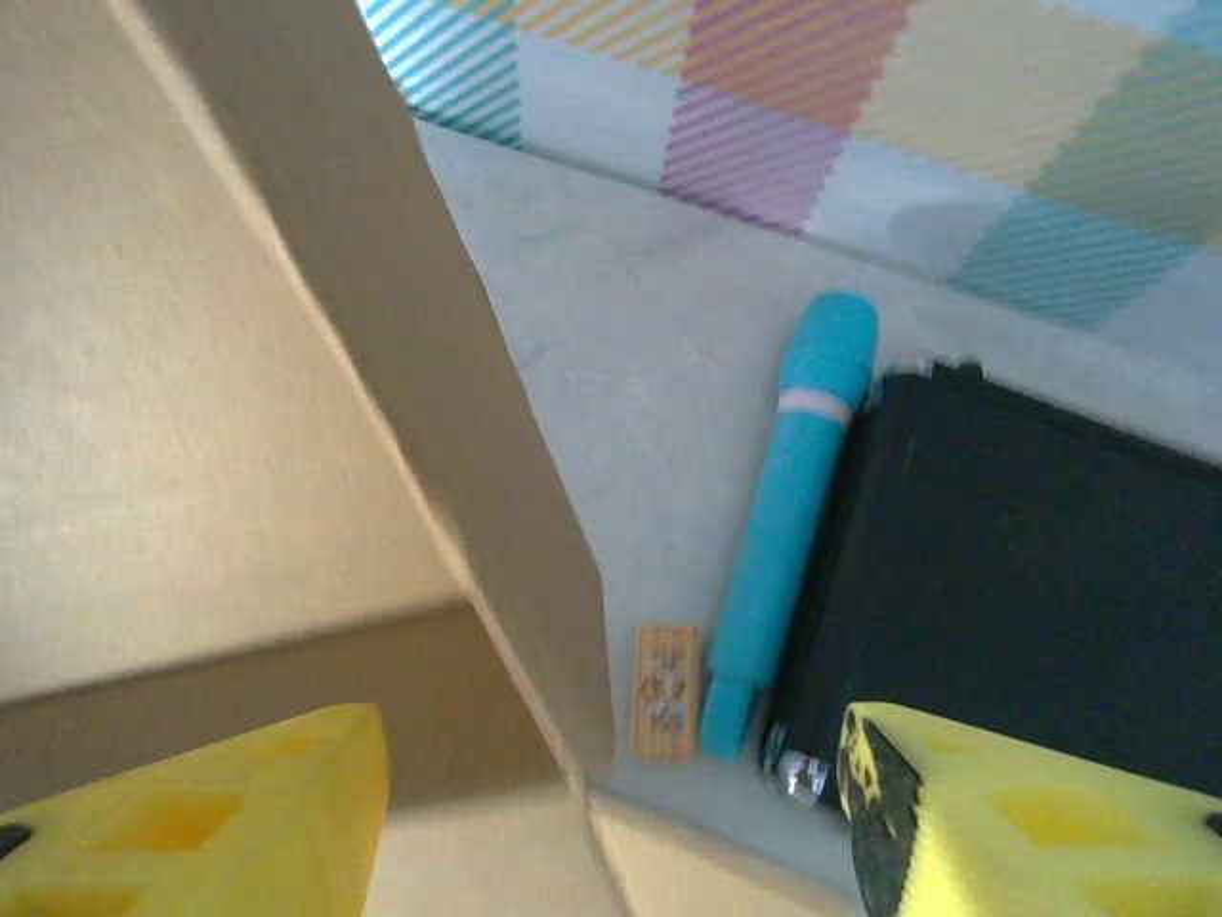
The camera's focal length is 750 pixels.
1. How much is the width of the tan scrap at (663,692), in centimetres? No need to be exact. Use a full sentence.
The tan scrap at (663,692) has a width of 3 cm.
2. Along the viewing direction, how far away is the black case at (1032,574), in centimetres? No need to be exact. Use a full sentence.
The distance from the camera to the black case at (1032,574) is 31 cm.
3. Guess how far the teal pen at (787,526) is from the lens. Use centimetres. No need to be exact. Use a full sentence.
The teal pen at (787,526) has a depth from the camera of 35 cm.
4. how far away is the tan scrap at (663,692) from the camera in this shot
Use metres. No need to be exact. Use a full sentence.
Relative to the camera, the tan scrap at (663,692) sits at a depth of 0.34 m.
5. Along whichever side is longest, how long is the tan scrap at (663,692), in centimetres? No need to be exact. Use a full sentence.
Measured along its longest side, the tan scrap at (663,692) is about 6 cm.
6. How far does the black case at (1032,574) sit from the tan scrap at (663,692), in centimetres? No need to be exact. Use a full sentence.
Measured point to point, the tan scrap at (663,692) and the black case at (1032,574) are 17 cm apart.
